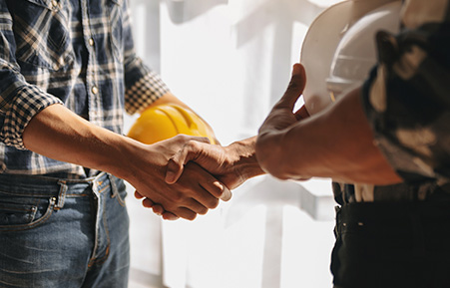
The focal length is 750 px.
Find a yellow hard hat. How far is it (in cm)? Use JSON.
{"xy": [168, 124], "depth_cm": 157.8}
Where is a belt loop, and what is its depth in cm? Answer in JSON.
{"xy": [61, 194], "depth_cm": 145.8}
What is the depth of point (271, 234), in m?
2.069
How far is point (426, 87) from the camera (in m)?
0.915
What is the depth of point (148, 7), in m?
2.170
